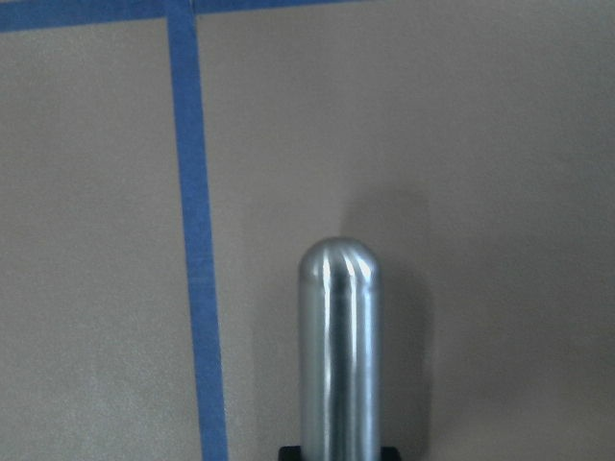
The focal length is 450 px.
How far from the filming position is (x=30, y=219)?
16.2 centimetres

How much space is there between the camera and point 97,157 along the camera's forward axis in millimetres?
157

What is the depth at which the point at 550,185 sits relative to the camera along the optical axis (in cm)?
14.4

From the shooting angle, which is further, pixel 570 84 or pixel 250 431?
pixel 250 431

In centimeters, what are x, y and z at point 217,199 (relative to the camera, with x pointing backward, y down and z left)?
(-15.5, -1.2, 3.1)

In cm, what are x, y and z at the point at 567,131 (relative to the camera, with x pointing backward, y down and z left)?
(-14.1, -3.2, -8.2)

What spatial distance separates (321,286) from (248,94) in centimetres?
6.8

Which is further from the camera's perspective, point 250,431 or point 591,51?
point 250,431

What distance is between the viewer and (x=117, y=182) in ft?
0.516

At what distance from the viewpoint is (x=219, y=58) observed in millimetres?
149

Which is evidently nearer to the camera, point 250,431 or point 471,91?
point 471,91

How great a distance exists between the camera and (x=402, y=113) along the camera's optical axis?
0.477 feet

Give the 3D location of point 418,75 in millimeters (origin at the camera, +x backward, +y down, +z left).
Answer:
(-143, -51, -35)

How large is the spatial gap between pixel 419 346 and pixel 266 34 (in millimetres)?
116

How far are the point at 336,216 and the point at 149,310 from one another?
0.076 m

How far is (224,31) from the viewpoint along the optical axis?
147 millimetres

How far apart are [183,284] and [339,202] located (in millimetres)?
63

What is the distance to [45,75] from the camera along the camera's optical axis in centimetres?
15.5

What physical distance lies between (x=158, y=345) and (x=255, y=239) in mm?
54

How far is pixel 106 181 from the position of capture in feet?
0.517

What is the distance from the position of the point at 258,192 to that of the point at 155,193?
0.121ft
